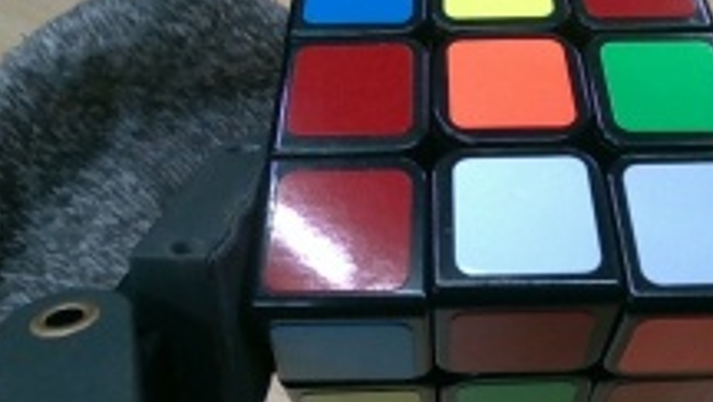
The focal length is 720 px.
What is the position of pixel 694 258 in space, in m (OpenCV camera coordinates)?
(0.036, 0.006, 0.073)

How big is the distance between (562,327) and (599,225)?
12mm

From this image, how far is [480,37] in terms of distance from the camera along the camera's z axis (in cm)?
9.1

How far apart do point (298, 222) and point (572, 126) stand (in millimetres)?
33

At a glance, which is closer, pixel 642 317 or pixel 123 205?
pixel 642 317

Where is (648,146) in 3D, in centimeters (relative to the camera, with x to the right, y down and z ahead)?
(3.4, -0.6, 8.0)

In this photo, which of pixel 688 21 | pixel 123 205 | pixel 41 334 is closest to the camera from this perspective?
pixel 41 334

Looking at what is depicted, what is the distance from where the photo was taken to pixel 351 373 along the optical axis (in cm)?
8.5

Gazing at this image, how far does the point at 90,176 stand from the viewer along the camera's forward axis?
25.8 centimetres

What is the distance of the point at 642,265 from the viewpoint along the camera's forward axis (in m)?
0.073

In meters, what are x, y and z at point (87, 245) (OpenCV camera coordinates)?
(-0.089, 0.014, 0.254)

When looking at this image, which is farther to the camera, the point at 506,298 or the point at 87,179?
the point at 87,179

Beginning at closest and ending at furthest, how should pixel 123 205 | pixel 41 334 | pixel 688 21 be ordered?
pixel 41 334 → pixel 688 21 → pixel 123 205

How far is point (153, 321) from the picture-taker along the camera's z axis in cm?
7.2

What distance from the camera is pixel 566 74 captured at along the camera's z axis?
86mm

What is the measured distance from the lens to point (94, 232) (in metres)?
0.255

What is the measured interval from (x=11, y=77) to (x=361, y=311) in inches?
8.12

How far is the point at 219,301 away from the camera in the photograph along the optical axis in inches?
2.78

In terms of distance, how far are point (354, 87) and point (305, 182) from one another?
0.048 ft

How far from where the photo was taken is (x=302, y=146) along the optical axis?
0.086 m

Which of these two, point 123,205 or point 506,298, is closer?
point 506,298

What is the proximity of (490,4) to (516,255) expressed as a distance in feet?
0.122
